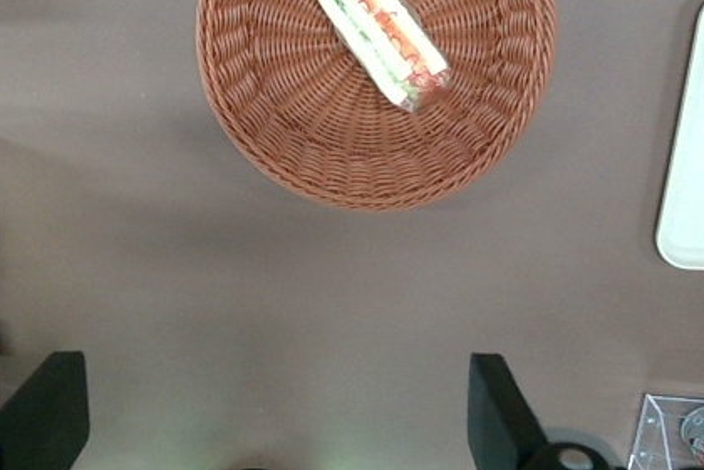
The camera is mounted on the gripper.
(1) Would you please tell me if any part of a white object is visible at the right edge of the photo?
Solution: Yes, it is.
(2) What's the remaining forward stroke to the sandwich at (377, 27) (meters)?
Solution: 0.346 meters.
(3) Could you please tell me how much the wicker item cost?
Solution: I'm sorry, but the photo can't show what it cost.
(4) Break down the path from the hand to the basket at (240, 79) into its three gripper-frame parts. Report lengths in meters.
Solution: Left: 0.066 meters, up: 0.049 meters, forward: 0.426 meters.
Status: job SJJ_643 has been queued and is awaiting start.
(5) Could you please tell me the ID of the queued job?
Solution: It's SJJ_643.
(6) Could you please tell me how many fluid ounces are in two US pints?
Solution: There are 32 US fluid ounces in two US pints.
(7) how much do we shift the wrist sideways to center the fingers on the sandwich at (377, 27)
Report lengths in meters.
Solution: Right: 0.049 meters.
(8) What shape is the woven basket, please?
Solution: Round
